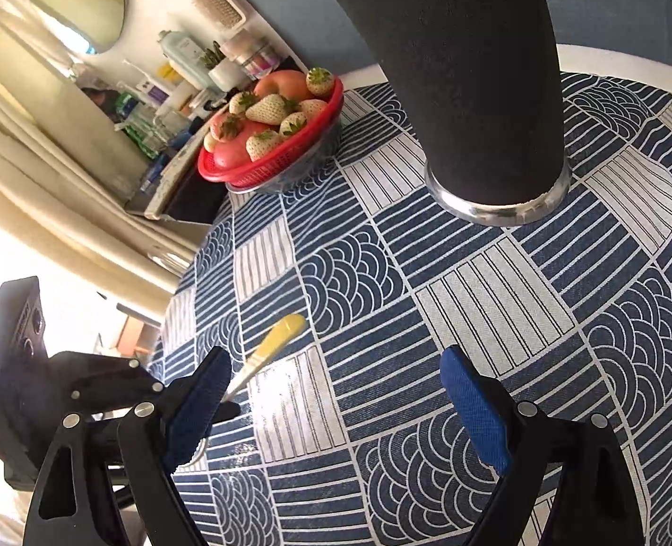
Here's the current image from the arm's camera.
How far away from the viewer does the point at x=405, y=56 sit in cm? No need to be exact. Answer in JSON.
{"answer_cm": 10}
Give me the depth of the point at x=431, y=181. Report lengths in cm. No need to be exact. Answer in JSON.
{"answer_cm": 21}
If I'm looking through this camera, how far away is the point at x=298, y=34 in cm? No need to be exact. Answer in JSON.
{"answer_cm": 36}
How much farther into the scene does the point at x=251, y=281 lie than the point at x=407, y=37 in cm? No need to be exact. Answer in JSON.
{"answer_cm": 18}
